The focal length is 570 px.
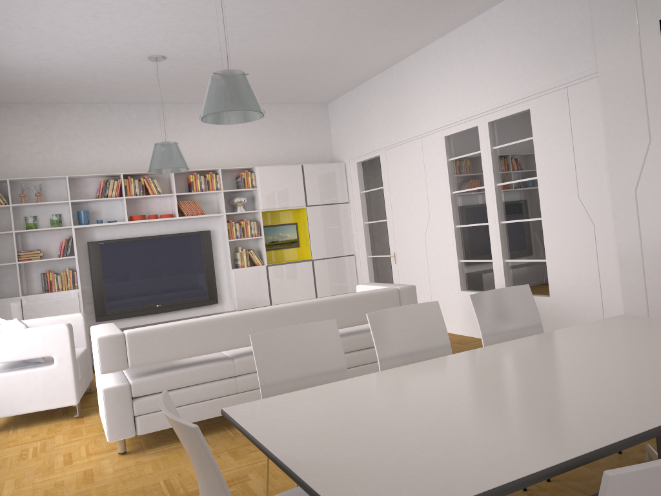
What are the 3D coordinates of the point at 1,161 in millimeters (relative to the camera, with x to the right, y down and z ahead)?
(-4232, -955, 7364)

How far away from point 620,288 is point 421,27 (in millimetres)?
3374

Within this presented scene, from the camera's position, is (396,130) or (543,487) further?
(396,130)

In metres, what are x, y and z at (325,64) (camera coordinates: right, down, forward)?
(-0.07, -2.16, 7.20)

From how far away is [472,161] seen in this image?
643 centimetres

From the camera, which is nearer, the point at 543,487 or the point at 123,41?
the point at 543,487

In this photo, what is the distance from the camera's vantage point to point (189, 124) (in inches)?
332

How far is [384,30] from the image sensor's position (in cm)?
618

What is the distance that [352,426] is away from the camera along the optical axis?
76.2 inches

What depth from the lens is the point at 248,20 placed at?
5.52 m

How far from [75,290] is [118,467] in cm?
412

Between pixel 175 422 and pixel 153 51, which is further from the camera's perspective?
pixel 153 51

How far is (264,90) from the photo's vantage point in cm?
812

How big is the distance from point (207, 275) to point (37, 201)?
2.41 metres

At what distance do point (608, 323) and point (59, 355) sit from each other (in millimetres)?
4333

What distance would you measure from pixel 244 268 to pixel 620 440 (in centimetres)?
703

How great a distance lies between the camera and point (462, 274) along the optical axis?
22.3 ft

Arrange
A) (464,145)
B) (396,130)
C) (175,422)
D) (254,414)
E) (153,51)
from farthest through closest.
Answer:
(396,130), (464,145), (153,51), (254,414), (175,422)

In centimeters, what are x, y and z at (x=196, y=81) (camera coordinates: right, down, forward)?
(-171, -198, 732)

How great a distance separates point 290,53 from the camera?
6641 millimetres

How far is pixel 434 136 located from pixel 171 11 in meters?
3.34

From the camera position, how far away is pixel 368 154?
8.37 meters

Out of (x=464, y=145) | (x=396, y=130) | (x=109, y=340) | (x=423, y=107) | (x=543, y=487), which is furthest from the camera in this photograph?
(x=396, y=130)
